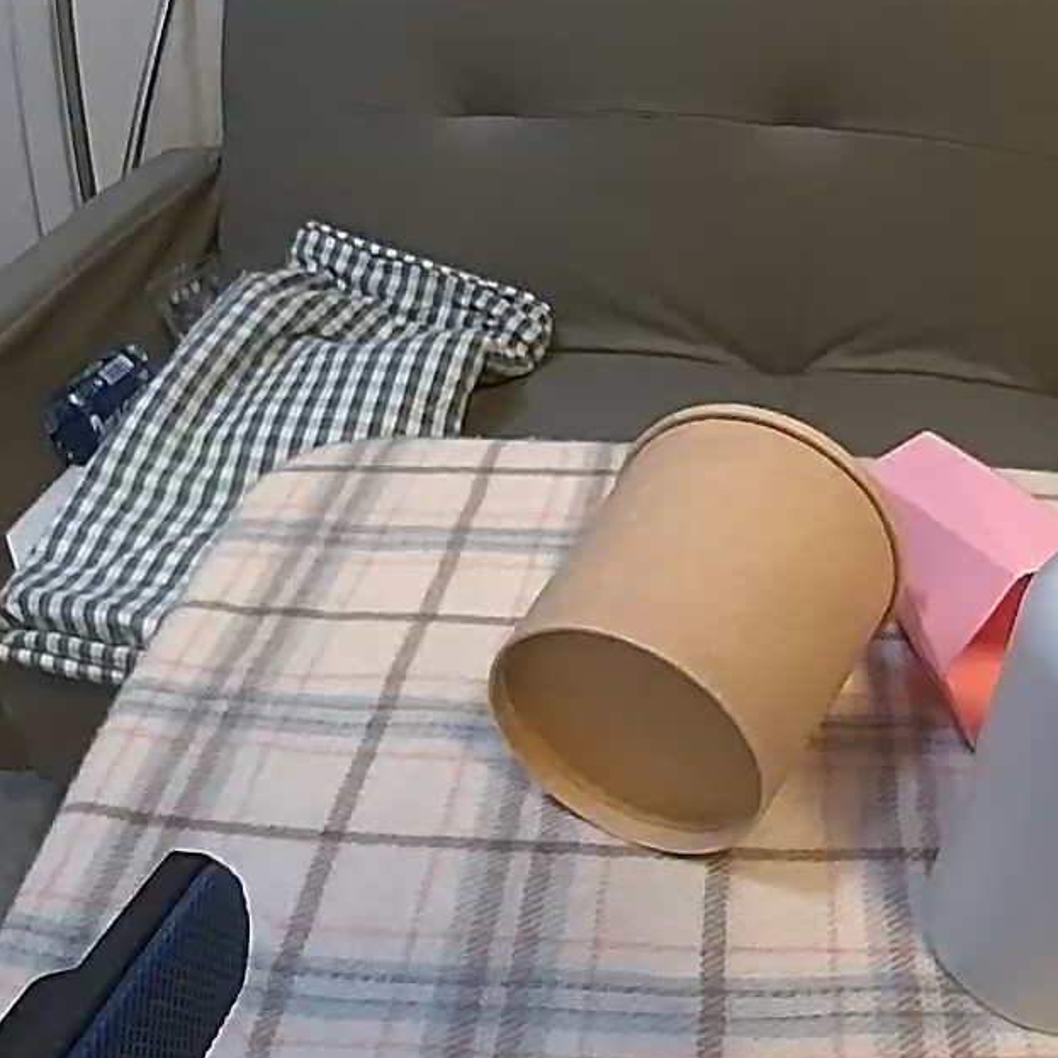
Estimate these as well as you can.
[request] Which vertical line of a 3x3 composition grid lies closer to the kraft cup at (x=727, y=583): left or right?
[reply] Right.
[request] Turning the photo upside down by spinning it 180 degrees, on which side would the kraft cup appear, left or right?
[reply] Left.
